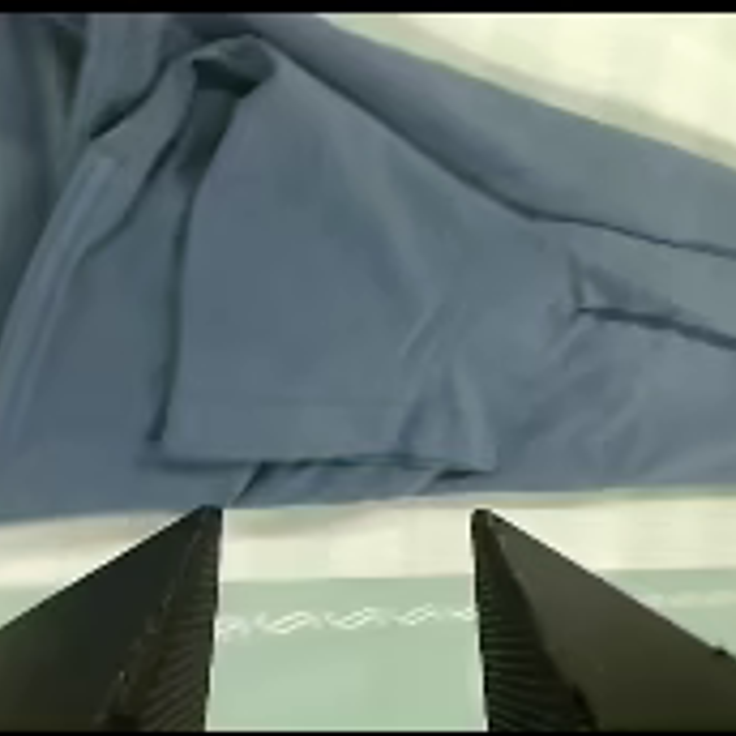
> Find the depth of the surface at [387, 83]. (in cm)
39.5 cm
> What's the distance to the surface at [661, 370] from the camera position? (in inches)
21.0 in
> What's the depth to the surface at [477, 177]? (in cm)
43.3 cm
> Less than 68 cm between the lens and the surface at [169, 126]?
Yes
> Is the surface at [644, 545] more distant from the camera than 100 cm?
No
